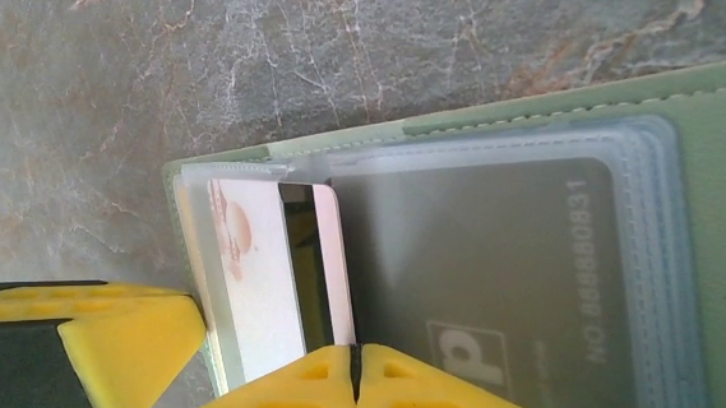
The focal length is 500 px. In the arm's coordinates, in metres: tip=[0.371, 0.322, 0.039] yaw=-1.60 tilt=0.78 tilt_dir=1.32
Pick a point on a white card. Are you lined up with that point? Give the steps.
White card: at (259, 263)
Where the gripper would land, going straight down: (395, 347)
Gap right in the image ≈ -0.037 m
Gap up in the image ≈ 0.009 m
Image right, in the arm's axes = (cos(yaw), sin(yaw)) = (cos(-1.60), sin(-1.60)) = (-0.029, -1.000)
Image up, in the arm's axes = (-sin(yaw), cos(yaw)) = (1.000, -0.029)
Move = gap right × image right + gap up × image up = -0.037 × (-0.029, -1.000) + 0.009 × (1.000, -0.029) = (0.010, 0.037) m
Target = tip + move = (0.371, 0.322) + (0.010, 0.037) = (0.381, 0.359) m
Length of the move = √(0.010² + 0.037²) = 0.038 m
Lined up (within 0.02 m)? 0.038 ≥ 0.02, so no
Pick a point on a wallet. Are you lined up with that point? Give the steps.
Wallet: at (724, 200)
Where the gripper would land, going straight down: (395, 347)
Gap right in the image ≈ 0.046 m
Gap up in the image ≈ 0.040 m
Image right, in the arm's axes = (cos(yaw), sin(yaw)) = (cos(-1.60), sin(-1.60)) = (-0.029, -1.000)
Image up, in the arm's axes = (-sin(yaw), cos(yaw)) = (1.000, -0.029)
Move = gap right × image right + gap up × image up = 0.046 × (-0.029, -1.000) + 0.040 × (1.000, -0.029) = (0.039, -0.047) m
Target = tip + move = (0.371, 0.322) + (0.039, -0.047) = (0.410, 0.275) m
Length of the move = √(0.039² + (-0.047)²) = 0.061 m
Lined up (within 0.02 m)? 0.061 ≥ 0.02, so no
